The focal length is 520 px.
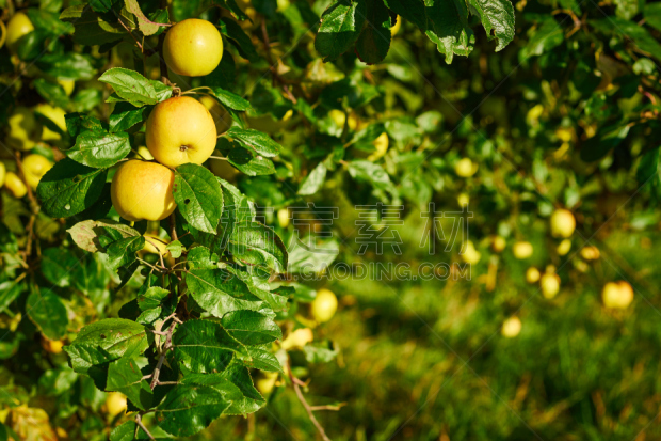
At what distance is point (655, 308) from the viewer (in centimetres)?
239

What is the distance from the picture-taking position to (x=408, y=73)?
146cm

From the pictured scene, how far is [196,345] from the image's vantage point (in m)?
0.62

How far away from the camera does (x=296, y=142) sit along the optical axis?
4.02 feet

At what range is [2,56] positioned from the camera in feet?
3.35

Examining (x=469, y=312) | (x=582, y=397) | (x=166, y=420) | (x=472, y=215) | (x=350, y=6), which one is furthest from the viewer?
(x=469, y=312)

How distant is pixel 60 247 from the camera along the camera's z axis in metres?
0.98

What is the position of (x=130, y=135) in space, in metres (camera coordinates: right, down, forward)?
(-0.27, -0.12, 0.73)

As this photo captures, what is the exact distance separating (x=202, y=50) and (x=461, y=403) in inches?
69.7

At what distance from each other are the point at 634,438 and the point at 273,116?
175cm

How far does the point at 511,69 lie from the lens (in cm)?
141

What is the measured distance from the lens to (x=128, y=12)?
2.26ft

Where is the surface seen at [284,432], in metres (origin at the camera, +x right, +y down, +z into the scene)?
(-0.18, 0.82, 2.00)

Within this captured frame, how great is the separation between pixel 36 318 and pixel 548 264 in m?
1.61

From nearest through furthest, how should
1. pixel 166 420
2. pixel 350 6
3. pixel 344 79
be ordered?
pixel 166 420 → pixel 350 6 → pixel 344 79

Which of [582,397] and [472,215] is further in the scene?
[582,397]

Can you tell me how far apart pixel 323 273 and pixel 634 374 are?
5.30 ft

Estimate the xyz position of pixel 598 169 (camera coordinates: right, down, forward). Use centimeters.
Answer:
(88, -17, 169)

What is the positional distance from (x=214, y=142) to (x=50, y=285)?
0.50 m

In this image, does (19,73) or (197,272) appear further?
(19,73)

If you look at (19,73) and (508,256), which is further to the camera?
(508,256)

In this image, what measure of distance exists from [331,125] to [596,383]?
1.75m

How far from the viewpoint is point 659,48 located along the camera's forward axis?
3.44 feet
